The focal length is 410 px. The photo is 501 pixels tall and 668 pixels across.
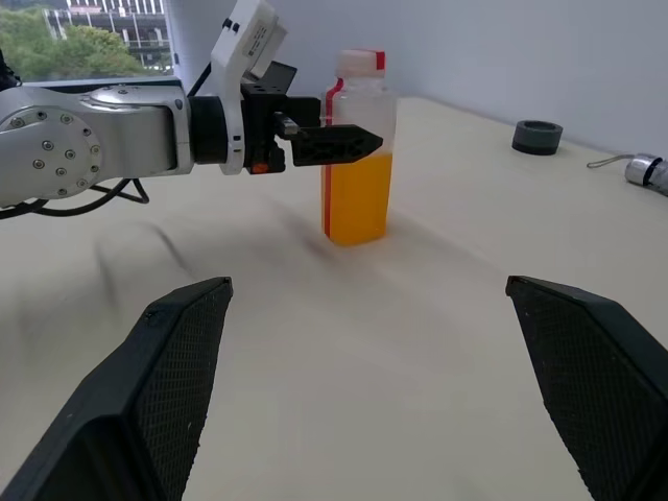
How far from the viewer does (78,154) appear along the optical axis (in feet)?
0.844

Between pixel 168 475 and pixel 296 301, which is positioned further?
pixel 296 301

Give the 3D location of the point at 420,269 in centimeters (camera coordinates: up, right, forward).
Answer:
(-1.4, 7.5, 34.5)

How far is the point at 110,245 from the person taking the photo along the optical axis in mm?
371

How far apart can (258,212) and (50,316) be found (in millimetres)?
207

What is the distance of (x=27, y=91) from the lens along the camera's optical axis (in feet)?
0.813

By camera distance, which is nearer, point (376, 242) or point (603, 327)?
point (603, 327)

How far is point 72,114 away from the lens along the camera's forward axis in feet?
0.819

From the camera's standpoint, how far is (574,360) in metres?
0.077

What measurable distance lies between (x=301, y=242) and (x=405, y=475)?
227 millimetres

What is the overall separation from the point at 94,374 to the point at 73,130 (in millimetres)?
245

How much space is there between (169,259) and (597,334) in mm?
337

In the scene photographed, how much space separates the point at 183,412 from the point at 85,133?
25.0 centimetres

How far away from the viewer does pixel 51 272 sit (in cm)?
33.4

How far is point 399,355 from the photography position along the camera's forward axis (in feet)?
0.857

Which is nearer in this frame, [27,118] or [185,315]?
[185,315]

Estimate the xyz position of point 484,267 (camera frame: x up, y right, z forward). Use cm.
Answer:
(-1.3, 13.0, 34.7)

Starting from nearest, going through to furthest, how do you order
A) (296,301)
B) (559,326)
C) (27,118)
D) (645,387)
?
(645,387), (559,326), (27,118), (296,301)

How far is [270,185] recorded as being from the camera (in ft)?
1.609

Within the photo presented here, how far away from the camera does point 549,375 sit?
8.6 centimetres

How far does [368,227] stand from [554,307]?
0.297 metres

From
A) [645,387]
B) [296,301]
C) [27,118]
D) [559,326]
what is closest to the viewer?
[645,387]

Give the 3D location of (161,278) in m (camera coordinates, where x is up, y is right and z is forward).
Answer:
(-0.020, -0.136, 0.329)
